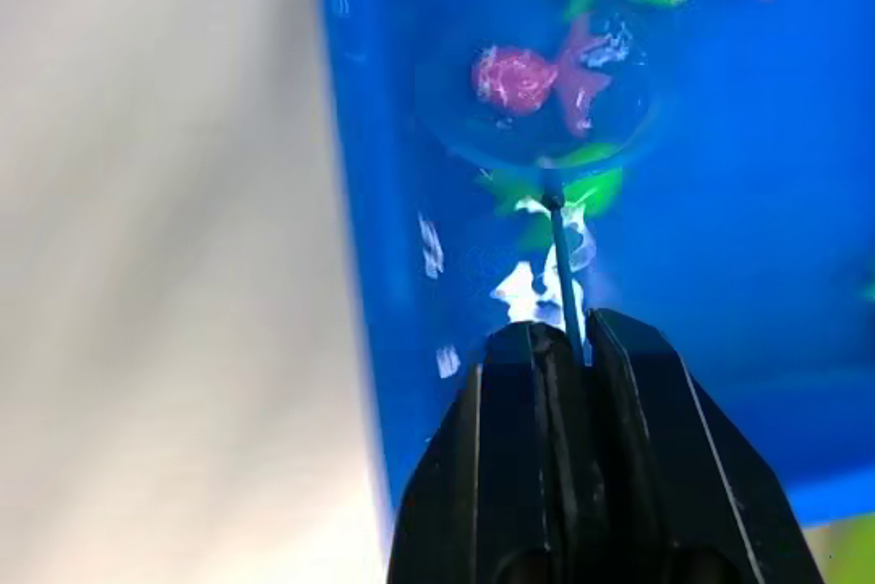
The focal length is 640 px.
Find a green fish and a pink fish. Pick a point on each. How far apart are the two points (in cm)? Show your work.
Green fish: at (598, 188), depth: about 17.4 cm
Pink fish: at (516, 77), depth: about 16.5 cm
Difference across the image: about 3.6 cm
Depth difference = 17.4 - 16.5 = 0.9 cm
Straight-line distance = sqrt(difference across the image^2 + depth difference^2) = sqrt(3.6^2 + 0.9^2) = 3.7 cm
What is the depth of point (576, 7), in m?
0.172
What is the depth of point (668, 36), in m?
0.180
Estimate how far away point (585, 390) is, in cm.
7.8
